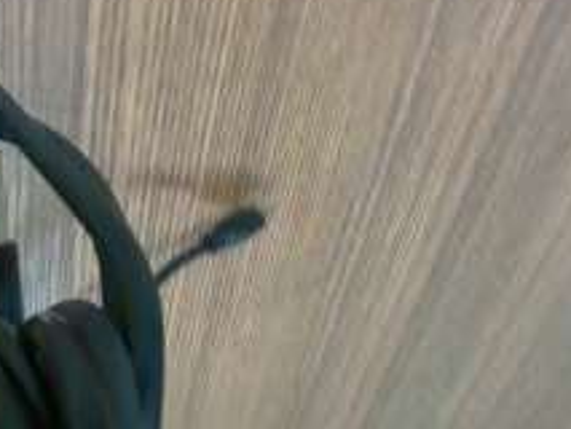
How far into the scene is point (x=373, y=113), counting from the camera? 0.281 m
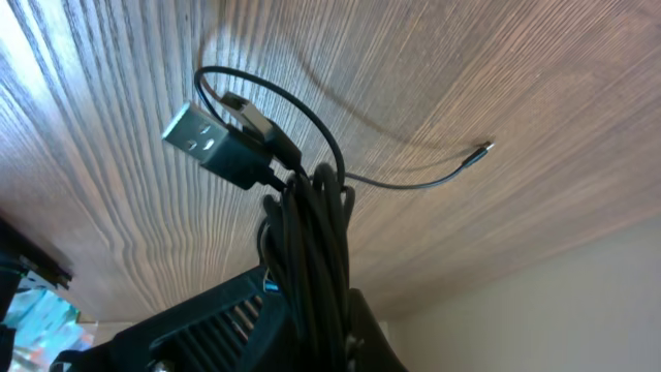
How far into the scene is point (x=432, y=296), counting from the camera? 0.742 m
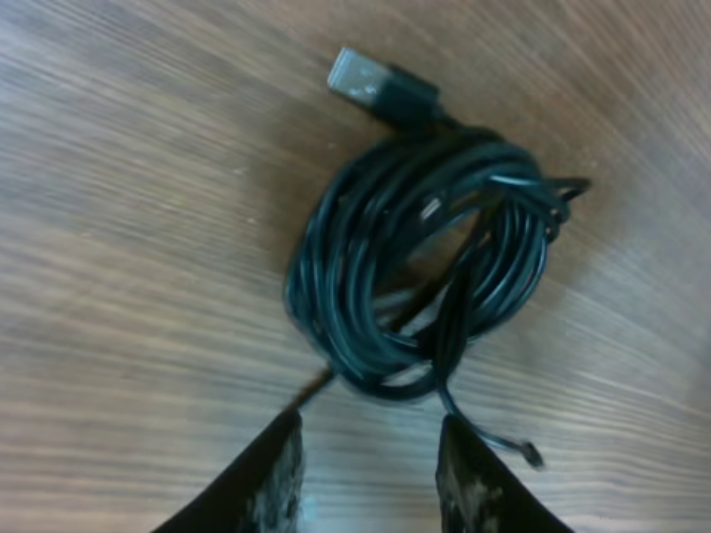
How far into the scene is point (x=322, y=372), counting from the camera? 0.182 m
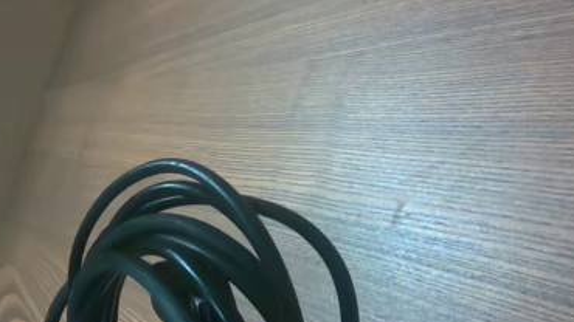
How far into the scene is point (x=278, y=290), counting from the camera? 0.098 m
